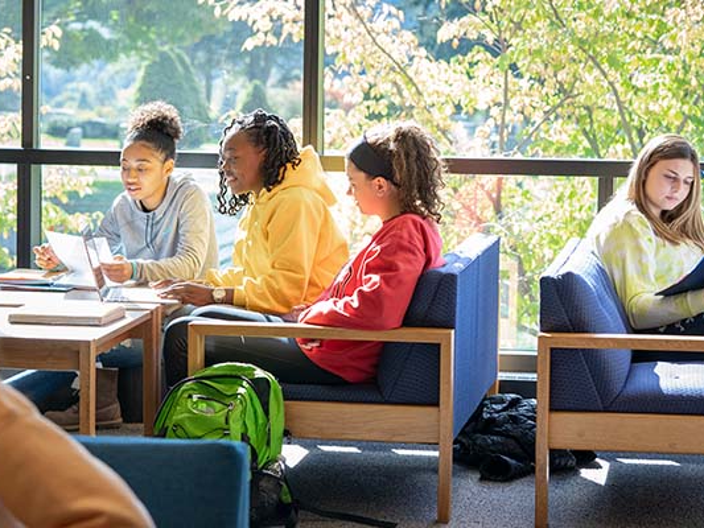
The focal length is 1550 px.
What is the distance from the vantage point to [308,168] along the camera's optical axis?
503 centimetres

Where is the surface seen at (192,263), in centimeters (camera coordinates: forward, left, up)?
(518, 53, 0)

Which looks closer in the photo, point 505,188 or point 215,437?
point 215,437

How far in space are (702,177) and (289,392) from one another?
6.00ft

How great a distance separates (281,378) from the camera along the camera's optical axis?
438 cm

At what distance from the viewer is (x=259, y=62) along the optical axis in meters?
5.69

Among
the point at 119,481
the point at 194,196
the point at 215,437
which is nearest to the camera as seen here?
the point at 119,481

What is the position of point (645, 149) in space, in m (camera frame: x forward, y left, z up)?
(4.86, -0.92, 0.36)

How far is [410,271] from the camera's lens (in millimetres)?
4229

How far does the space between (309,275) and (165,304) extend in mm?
463

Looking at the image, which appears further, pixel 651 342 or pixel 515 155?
pixel 515 155

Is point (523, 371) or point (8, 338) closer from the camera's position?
point (8, 338)

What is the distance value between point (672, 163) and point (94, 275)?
1.78 metres

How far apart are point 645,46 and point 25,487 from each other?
13.3ft

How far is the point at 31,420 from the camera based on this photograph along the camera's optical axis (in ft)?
5.84

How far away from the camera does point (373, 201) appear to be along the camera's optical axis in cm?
448

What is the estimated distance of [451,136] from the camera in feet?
18.2

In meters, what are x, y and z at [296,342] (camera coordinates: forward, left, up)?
(4.40, 0.16, -0.22)

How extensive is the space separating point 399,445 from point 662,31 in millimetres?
1695

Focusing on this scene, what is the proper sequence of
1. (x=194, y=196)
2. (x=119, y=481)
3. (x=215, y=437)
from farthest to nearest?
(x=194, y=196), (x=215, y=437), (x=119, y=481)

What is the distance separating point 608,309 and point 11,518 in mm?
2868

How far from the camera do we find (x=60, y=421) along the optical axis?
509 centimetres

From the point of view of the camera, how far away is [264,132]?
5.01 metres
